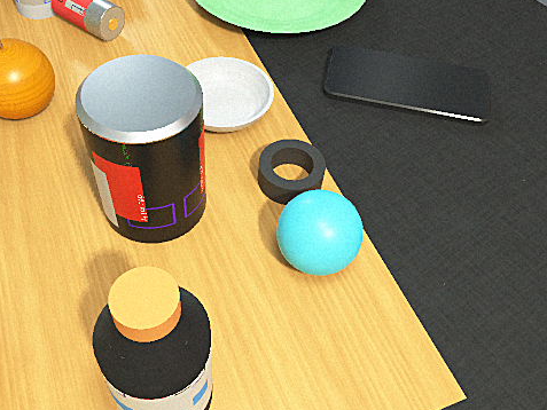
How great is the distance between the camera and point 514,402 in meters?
0.35

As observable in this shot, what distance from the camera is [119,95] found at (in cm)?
33.1

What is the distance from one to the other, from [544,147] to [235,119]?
25.6 centimetres

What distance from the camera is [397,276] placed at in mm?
402

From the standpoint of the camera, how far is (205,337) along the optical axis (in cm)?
27.2

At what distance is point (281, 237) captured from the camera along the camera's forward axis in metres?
0.37

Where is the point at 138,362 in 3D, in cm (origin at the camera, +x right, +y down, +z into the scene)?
(-5.9, 6.9, 25.2)

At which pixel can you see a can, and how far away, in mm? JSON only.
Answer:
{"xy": [146, 146], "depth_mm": 319}

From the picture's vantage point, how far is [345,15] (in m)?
0.55

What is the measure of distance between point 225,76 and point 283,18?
0.351 ft

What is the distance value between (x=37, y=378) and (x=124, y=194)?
121 millimetres

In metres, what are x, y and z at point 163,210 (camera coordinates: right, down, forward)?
(-0.071, 0.003, 0.369)

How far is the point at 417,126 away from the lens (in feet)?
1.61

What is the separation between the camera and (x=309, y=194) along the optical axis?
14.70 inches

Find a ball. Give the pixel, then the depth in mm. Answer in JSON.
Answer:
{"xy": [319, 233], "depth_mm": 356}
